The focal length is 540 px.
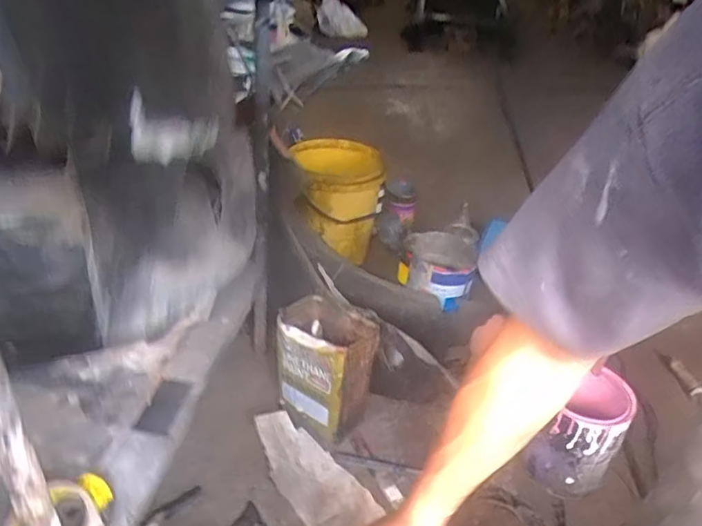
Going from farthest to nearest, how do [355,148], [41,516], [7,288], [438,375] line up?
[355,148] → [438,375] → [7,288] → [41,516]

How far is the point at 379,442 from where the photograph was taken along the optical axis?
1.052 meters

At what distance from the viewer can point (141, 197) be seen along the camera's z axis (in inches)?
15.11

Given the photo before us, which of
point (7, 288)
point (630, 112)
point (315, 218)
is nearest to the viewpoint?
point (630, 112)

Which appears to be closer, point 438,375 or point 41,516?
point 41,516

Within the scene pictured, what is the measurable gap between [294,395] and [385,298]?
394mm

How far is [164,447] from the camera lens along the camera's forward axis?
0.719 m

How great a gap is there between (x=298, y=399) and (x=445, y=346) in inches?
13.95

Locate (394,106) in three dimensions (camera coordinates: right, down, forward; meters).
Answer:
(0.220, -0.786, 2.701)

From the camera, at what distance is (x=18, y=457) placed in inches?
16.25

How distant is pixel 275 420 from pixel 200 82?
62.0cm

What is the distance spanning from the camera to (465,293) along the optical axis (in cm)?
127.0

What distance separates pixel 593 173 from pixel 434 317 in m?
0.990

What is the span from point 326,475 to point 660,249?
845 millimetres

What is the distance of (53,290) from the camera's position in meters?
0.713

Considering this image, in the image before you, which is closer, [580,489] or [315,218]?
[580,489]

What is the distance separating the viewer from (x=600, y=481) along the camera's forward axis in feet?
3.154

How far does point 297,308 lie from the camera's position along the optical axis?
100.2 cm

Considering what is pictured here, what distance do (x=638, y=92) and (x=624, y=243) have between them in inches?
2.76

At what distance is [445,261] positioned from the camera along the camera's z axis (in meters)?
1.420

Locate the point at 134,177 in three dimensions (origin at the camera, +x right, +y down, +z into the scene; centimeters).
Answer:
(-15.0, -5.9, 37.4)

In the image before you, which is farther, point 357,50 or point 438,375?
point 357,50

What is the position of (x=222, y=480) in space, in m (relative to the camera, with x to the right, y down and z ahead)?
(-0.221, 0.373, 0.921)
